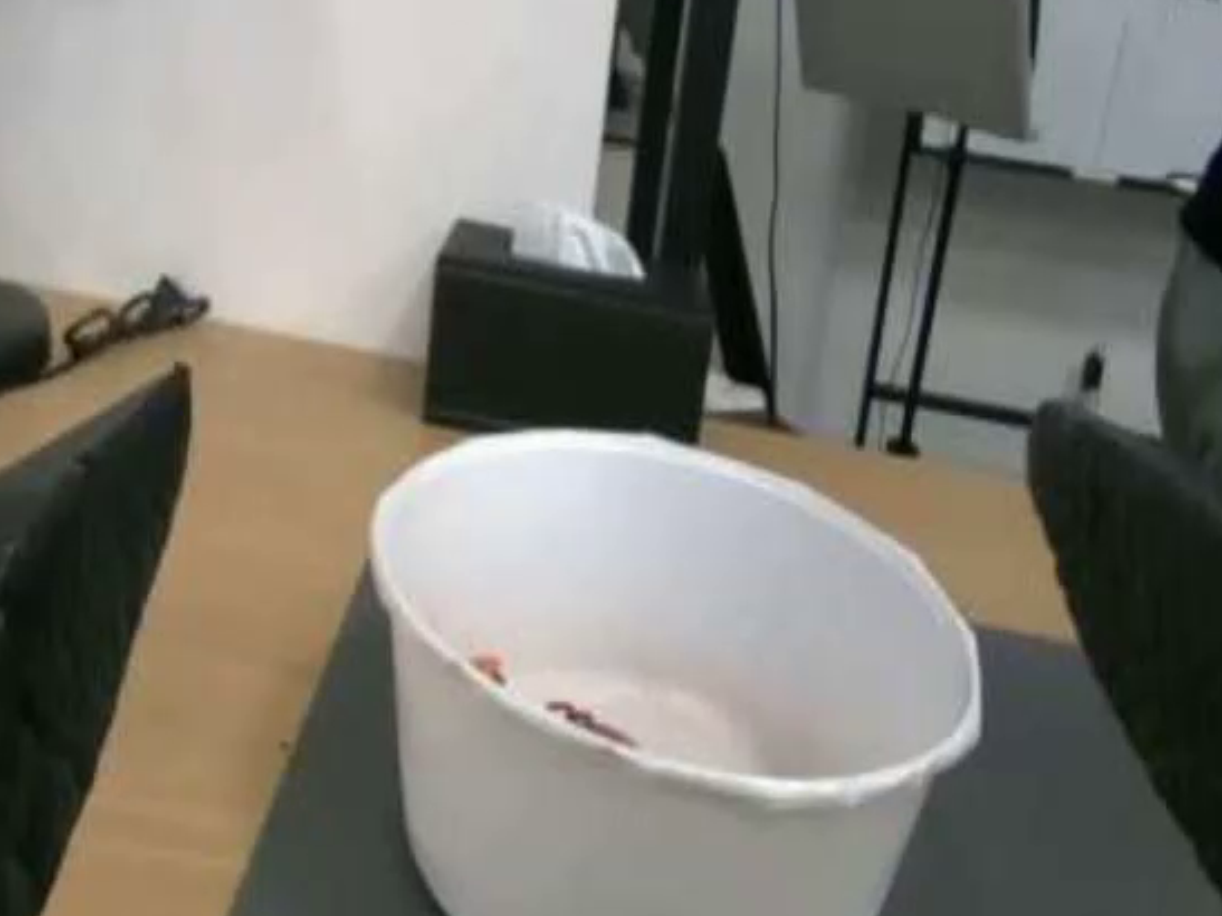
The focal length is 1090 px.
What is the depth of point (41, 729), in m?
0.100
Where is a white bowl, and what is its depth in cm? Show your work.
Position in the image: (682, 883)
Opposite edges: (375, 581), (896, 862)
Span in pixels = sqrt((896 - 375)^2 + (862 - 581)^2) = 592 px
Actual span: about 18.1 cm
Distance = focal length * actual span / span in pixels = 1090 * 18.1 / 592 = 33.3 cm
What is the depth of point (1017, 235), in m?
2.821
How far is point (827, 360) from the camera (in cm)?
294.1
